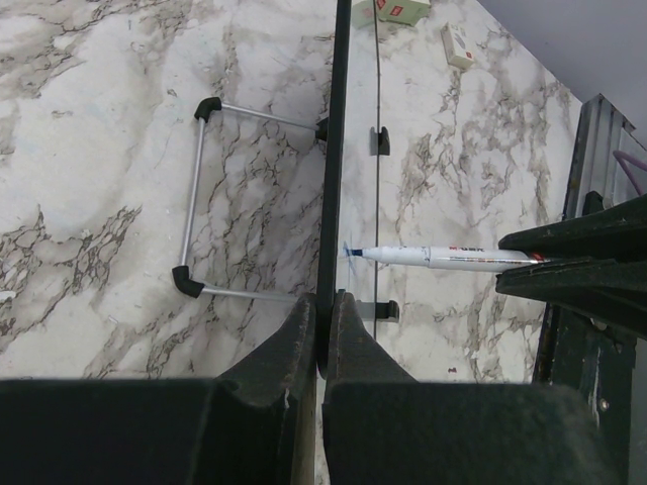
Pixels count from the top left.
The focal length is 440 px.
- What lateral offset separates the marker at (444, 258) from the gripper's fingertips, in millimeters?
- right: 48 mm
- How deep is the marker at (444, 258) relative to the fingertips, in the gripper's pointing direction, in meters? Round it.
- 0.03 m
